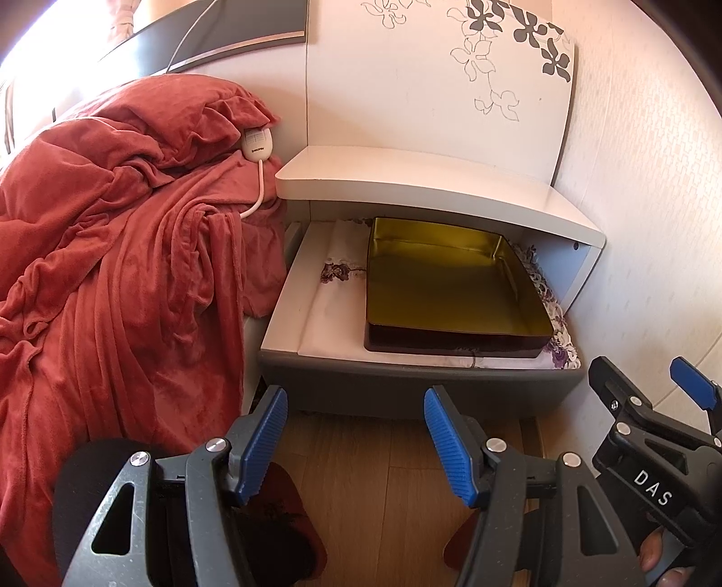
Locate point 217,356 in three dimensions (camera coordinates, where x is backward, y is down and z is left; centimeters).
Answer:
(-32.7, 7.2, 18.6)

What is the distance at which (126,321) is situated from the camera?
7.68 inches

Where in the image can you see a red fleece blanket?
(104, 253)

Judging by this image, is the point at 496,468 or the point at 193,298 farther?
the point at 193,298

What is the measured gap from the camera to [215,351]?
32.4 cm

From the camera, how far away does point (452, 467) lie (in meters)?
0.07

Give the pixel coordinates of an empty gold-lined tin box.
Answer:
(451,280)

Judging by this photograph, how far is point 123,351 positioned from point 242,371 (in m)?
0.17

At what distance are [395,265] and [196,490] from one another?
50.2 centimetres

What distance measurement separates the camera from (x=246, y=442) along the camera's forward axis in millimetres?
69

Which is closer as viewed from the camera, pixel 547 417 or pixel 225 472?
pixel 225 472

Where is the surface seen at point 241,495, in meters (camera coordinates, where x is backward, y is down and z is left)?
(-0.053, 0.049, 0.030)

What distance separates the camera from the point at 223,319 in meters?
0.31

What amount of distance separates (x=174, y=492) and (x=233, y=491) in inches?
0.85

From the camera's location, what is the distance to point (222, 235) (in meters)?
0.29

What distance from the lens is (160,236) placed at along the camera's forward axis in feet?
0.77

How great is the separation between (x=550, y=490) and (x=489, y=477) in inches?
0.84

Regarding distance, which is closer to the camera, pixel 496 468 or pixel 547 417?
pixel 496 468

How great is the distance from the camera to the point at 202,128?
33.2cm

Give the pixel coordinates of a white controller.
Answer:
(256,143)

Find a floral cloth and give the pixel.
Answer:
(560,325)
